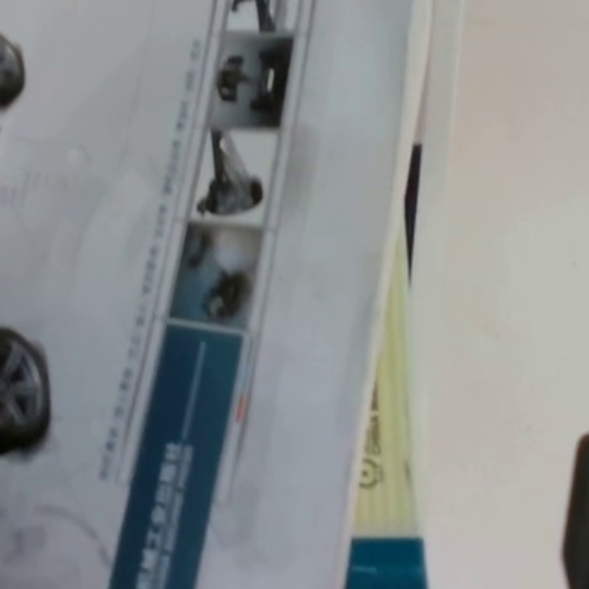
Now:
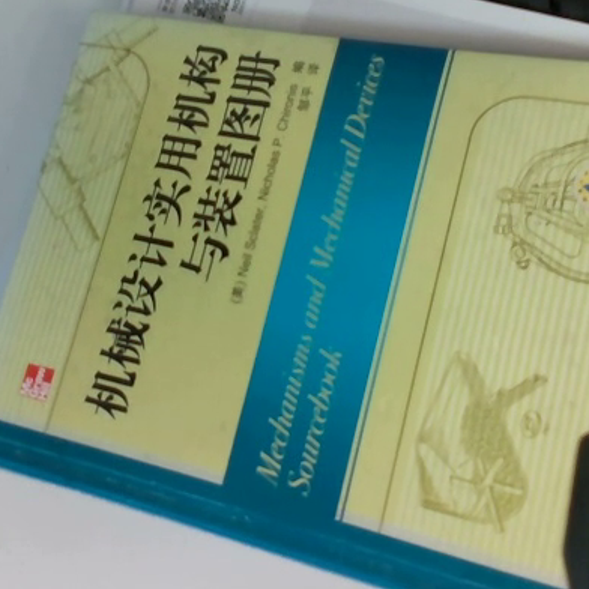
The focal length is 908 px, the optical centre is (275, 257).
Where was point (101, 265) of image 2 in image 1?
out of view
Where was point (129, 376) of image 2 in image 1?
out of view
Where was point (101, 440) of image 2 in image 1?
out of view
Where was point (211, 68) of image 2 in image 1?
out of view
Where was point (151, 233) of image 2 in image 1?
out of view
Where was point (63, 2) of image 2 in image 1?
out of view
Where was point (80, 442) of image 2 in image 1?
out of view
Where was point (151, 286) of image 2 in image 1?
out of view
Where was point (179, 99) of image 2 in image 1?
out of view
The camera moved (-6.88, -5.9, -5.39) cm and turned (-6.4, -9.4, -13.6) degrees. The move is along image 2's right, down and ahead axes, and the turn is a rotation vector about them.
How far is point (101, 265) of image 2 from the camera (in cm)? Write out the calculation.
Match in image 1: out of view, so can't triangulate
Depth ≈ 35.8 cm
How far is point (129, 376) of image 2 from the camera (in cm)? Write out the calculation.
Match in image 1: out of view, so can't triangulate
Depth ≈ 34.4 cm
